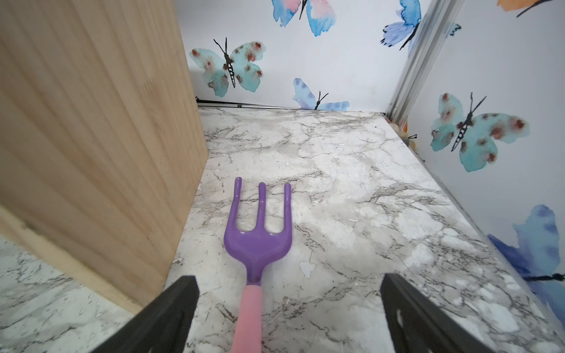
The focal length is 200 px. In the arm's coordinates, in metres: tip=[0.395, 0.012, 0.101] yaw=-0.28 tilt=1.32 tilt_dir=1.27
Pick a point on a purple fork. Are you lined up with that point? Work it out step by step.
Purple fork: at (257, 248)
Spot straight below the gripper: (280, 340)
Gap right in the picture: about -0.024 m
Gap up in the picture: about 0.063 m
Picture right, in the arm's axes = (cos(yaw), sin(yaw)) = (cos(-0.28), sin(-0.28)) = (0.961, -0.276)
Picture up, in the arm's axes = (-sin(yaw), cos(yaw)) = (0.276, 0.961)
Move = gap right * picture right + gap up * picture up = -0.024 * (0.961, -0.276) + 0.063 * (0.276, 0.961) = (-0.006, 0.067) m
Goal = tip + move = (0.395, 0.012) + (-0.006, 0.067) = (0.389, 0.079) m
Length of the move = sqrt((-0.006)^2 + 0.067^2) = 0.067 m
Lined up (within 0.02 m)? 0.067 >= 0.02, so no
